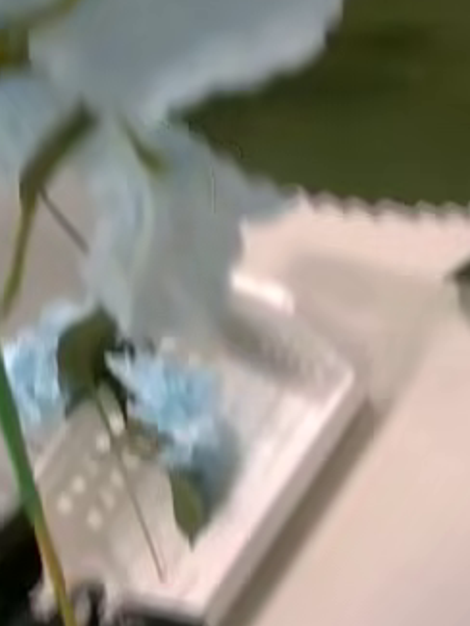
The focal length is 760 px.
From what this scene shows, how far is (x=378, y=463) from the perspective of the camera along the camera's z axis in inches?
23.00

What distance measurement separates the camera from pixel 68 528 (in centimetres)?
79.7

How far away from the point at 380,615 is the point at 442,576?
0.172 ft

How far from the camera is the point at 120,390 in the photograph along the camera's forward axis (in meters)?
0.715

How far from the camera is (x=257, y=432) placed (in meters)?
0.703

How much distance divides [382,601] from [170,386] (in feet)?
0.873

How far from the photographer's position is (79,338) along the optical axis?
684 mm

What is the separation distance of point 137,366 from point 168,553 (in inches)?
7.21

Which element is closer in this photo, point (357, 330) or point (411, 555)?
point (411, 555)

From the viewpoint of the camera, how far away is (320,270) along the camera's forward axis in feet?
2.629

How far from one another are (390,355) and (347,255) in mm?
165

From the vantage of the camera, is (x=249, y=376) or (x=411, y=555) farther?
(x=249, y=376)

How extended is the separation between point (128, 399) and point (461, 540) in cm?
32.9

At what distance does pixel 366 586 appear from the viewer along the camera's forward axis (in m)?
0.526

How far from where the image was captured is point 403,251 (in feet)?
2.338

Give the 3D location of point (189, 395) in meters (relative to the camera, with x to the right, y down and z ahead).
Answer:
(-0.041, 0.076, 0.686)

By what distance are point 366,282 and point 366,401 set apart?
140 millimetres

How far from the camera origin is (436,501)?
1.716ft

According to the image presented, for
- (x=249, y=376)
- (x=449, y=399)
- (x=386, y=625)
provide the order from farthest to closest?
(x=249, y=376)
(x=449, y=399)
(x=386, y=625)

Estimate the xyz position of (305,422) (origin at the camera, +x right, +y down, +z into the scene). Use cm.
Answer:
(6.1, 9.6, 65.9)

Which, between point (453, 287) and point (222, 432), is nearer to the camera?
point (453, 287)

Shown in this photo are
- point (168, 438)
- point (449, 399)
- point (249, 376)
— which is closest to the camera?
point (449, 399)

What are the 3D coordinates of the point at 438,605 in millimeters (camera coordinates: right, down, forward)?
(129, 186, 476)
